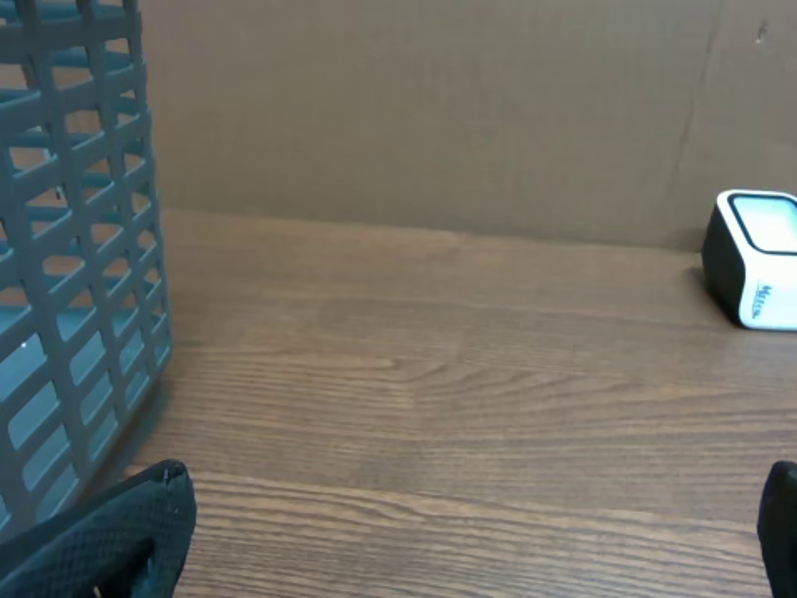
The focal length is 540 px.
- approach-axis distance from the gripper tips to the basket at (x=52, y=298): 114 mm
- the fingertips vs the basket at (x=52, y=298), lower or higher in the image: lower
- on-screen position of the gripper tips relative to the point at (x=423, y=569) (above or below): above
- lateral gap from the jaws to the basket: left 160 mm
